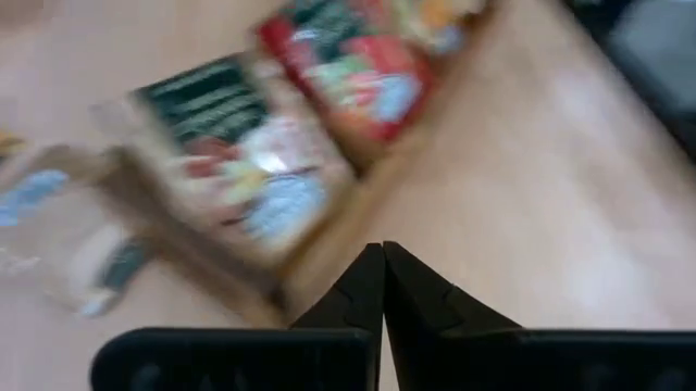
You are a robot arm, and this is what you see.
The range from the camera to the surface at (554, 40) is 30.7 centimetres.
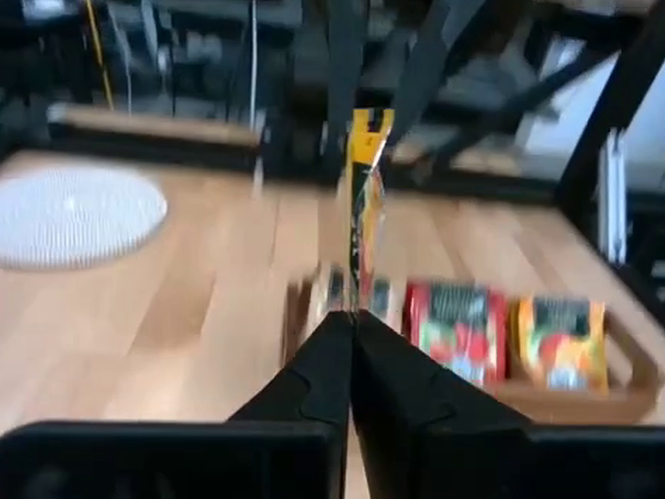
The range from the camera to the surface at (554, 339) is 32.4 centimetres.
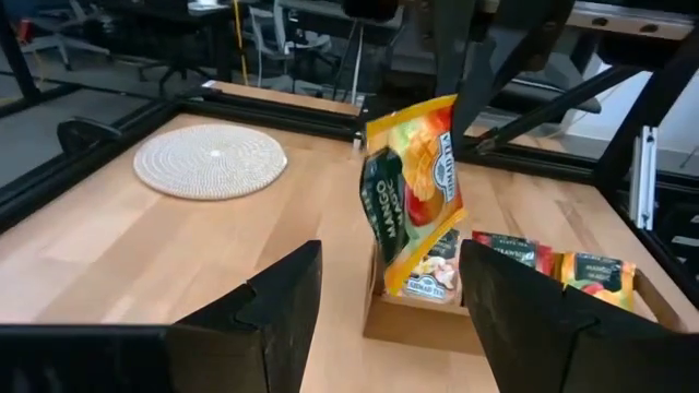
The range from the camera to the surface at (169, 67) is 299.4 centimetres.
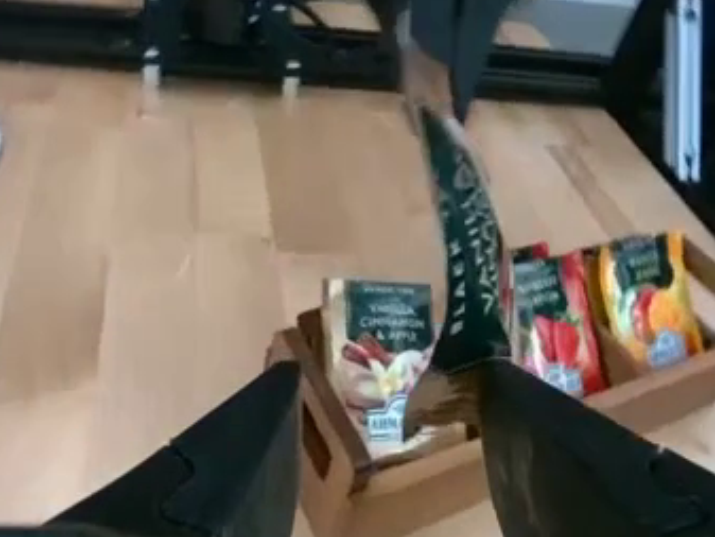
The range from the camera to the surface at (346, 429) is 25.6 centimetres.
